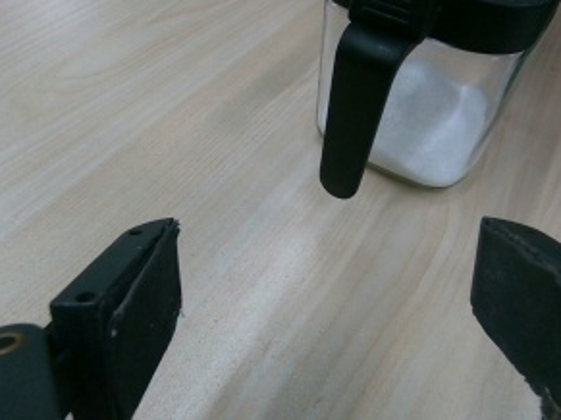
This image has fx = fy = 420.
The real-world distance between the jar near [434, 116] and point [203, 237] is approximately 10.0 cm.
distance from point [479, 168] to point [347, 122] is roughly 9.0 cm
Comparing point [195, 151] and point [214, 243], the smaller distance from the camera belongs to point [214, 243].
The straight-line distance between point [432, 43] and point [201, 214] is 10.7 cm.
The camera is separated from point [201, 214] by 17.5 cm.
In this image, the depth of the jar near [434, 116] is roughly 15.4 cm.
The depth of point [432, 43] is 13.1 cm.
